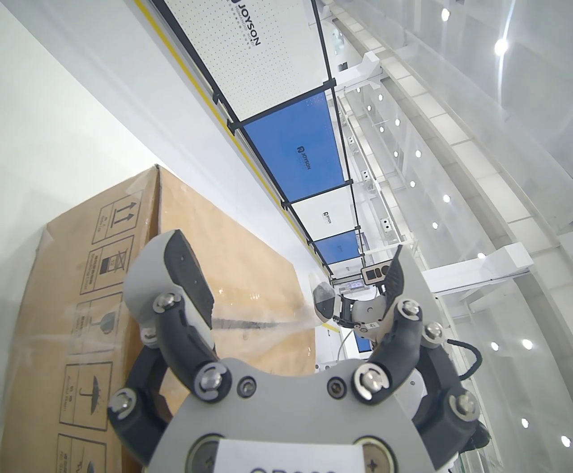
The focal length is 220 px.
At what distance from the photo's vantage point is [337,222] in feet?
13.637

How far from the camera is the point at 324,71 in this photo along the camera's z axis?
195.9 centimetres

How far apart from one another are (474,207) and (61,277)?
778.0 centimetres

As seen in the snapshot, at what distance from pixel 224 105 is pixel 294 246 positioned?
2.245 meters

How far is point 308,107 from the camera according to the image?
2.233m

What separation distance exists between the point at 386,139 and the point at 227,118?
27.998 feet

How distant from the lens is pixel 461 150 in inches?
226.72

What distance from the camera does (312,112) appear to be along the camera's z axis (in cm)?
228.6

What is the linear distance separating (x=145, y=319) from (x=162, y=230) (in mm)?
85

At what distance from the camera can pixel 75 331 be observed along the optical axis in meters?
0.127

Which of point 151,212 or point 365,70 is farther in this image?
point 365,70

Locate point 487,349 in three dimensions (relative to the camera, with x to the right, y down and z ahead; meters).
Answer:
(5.558, 3.213, 5.686)

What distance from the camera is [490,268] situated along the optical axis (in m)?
4.885

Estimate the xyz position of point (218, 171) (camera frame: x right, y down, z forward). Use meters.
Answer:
(-0.645, -0.577, 1.860)

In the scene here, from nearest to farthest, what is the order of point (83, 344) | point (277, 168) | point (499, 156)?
1. point (83, 344)
2. point (277, 168)
3. point (499, 156)

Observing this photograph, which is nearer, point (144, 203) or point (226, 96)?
point (144, 203)

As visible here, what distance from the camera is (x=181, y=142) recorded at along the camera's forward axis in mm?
1469

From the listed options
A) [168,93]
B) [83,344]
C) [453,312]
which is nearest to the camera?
[83,344]

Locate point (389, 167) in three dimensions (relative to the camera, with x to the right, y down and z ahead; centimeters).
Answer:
(392.5, -281.7, 857.6)

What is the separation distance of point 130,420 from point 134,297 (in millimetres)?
39

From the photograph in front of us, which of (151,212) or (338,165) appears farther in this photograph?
(338,165)

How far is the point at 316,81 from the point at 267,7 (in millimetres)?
701

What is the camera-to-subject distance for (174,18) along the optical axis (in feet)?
4.969
